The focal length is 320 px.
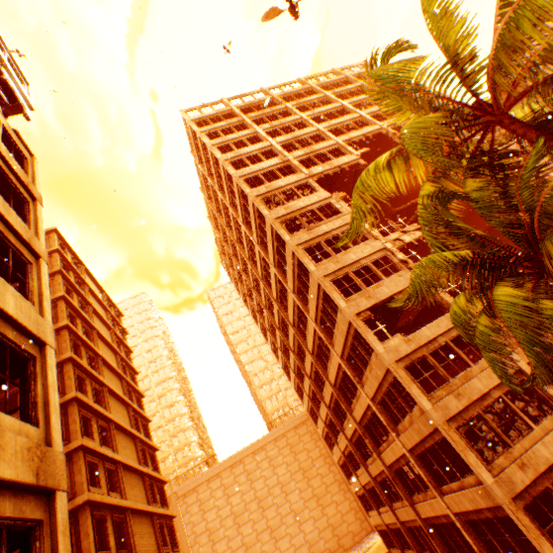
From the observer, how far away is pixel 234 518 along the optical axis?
47.9 m

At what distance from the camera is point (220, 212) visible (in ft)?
123

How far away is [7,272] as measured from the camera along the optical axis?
27.4 feet

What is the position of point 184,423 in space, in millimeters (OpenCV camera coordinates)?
(-18831, 29998, 65377)

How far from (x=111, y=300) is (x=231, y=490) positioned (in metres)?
35.0

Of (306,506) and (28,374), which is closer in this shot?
(28,374)

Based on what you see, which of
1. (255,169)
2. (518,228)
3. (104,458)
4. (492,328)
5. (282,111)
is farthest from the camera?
(282,111)

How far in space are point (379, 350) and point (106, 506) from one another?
58.1ft

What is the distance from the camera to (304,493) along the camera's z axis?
4947 cm

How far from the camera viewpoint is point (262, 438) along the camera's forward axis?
54283mm

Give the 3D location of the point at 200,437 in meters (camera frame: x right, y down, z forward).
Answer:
(-16.21, 34.13, 68.06)

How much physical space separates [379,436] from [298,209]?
52.4 ft

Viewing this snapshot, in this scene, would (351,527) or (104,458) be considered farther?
(351,527)

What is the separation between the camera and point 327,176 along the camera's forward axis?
26409 millimetres

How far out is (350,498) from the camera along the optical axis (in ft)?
160

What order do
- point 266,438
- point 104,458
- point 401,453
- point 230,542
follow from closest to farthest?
point 401,453 → point 104,458 → point 230,542 → point 266,438

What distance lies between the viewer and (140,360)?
7466cm

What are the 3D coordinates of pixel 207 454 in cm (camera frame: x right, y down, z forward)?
(-1427, 3652, 6600)

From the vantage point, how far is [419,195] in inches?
286

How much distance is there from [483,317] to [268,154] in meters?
25.0

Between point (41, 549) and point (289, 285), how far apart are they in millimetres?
20070

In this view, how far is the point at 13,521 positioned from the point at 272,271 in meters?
22.8

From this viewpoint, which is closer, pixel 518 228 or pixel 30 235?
pixel 518 228
